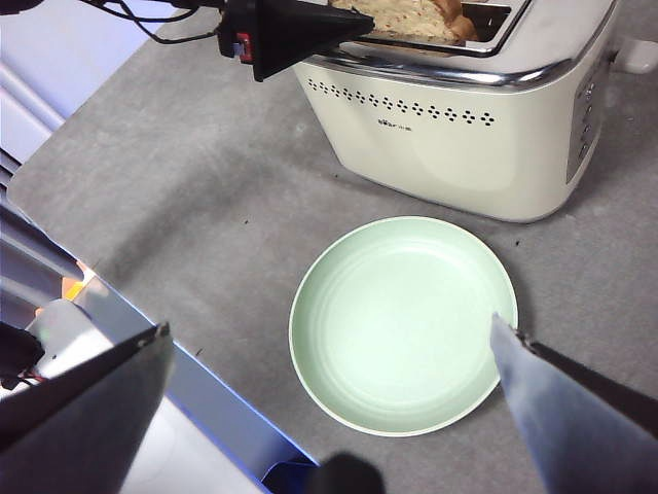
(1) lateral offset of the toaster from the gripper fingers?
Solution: right by 4.1 inches
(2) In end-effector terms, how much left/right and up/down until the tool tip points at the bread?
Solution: right by 2.2 inches, up by 4.0 inches
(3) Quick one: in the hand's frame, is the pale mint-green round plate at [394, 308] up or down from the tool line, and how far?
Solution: down by 5.4 inches
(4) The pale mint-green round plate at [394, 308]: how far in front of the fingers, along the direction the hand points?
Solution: ~10.3 inches
